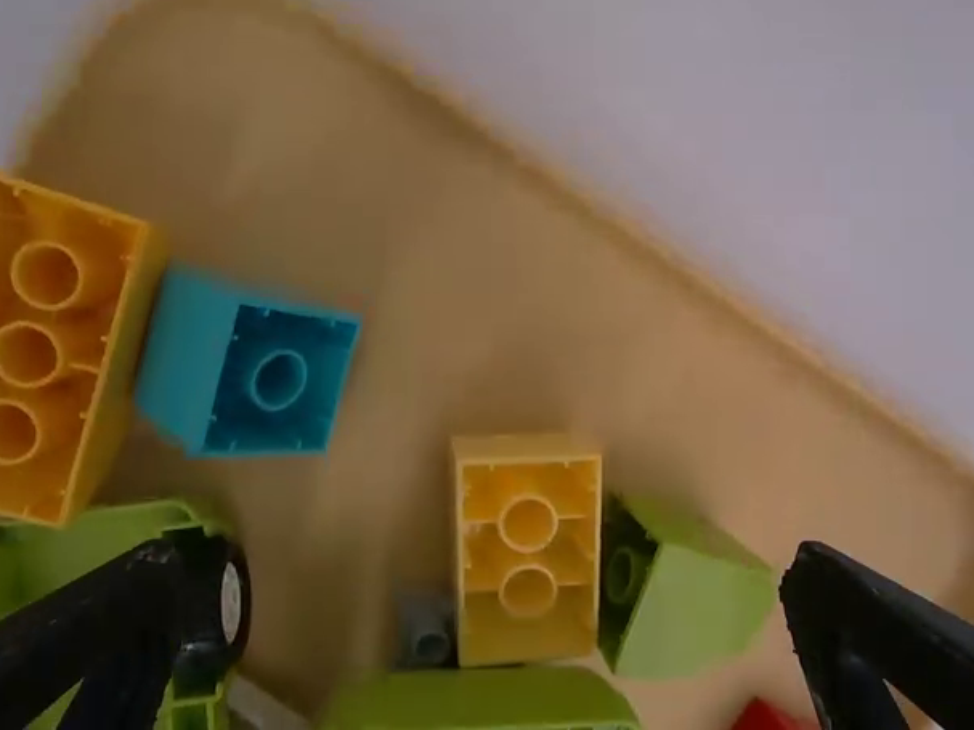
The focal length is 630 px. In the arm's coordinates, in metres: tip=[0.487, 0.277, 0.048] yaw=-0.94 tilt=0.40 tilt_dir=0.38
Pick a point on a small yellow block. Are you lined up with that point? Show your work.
Small yellow block: at (530, 498)
Spot straight below the gripper: (461, 494)
Error right in the picture ~ 0.015 m
Error up in the picture ~ -0.001 m
Picture right, in the arm's axes = (cos(yaw), sin(yaw)) = (cos(-0.94), sin(-0.94)) = (0.590, -0.808)
Picture up, in the arm's axes = (-sin(yaw), cos(yaw)) = (0.808, 0.590)
Move = error right * picture right + error up * picture up = 0.015 * (0.590, -0.808) + (-0.001) * (0.808, 0.590) = (0.008, -0.013) m
New position = tip + move = (0.487, 0.277) + (0.008, -0.013) = (0.495, 0.264) m
Length of the move = sqrt(0.008**2 + (-0.013)**2) = 0.015 m
Lined up (within 0.02 m)? 0.015 < 0.02, so yes
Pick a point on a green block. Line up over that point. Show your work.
Green block: at (700, 600)
Spot straight below the gripper: (461, 494)
Error right in the picture ~ 0.052 m
Error up in the picture ~ -0.024 m
Picture right, in the arm's axes = (cos(yaw), sin(yaw)) = (cos(-0.94), sin(-0.94)) = (0.590, -0.808)
Picture up, in the arm's axes = (-sin(yaw), cos(yaw)) = (0.808, 0.590)
Move = error right * picture right + error up * picture up = 0.052 * (0.590, -0.808) + (-0.024) * (0.808, 0.590) = (0.011, -0.056) m
New position = tip + move = (0.487, 0.277) + (0.011, -0.056) = (0.498, 0.221) m
Length of the move = sqrt(0.011**2 + (-0.056)**2) = 0.057 m
Lined up already (within 0.02 m)? 0.057 >= 0.02, so no
